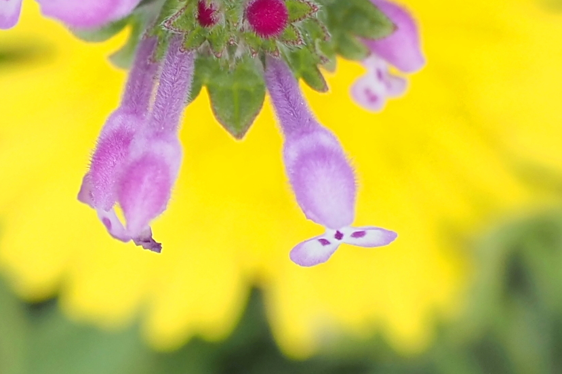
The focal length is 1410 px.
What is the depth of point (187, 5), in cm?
8.1
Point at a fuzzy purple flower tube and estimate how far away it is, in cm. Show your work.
Pixel: (318, 174)
Endpoints: (272, 57), (342, 242)
Size in the image = √((342 - 272)² + (242 - 57)²) = 198 px
True size ≈ 1.1 cm
Depth = focal length × true size / size in the image = 1410 × 1.1 / 198 = 7.8 cm
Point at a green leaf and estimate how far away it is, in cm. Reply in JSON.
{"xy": [236, 94], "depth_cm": 8.4}
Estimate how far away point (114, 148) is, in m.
0.080
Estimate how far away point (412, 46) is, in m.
0.088
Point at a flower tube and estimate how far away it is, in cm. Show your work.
Pixel: (156, 149)
Endpoints: (135, 242), (179, 38)
Size in the image = √((179 - 135)² + (242 - 38)²) = 209 px
True size ≈ 1.2 cm
Depth = focal length × true size / size in the image = 1410 × 1.2 / 209 = 8.1 cm
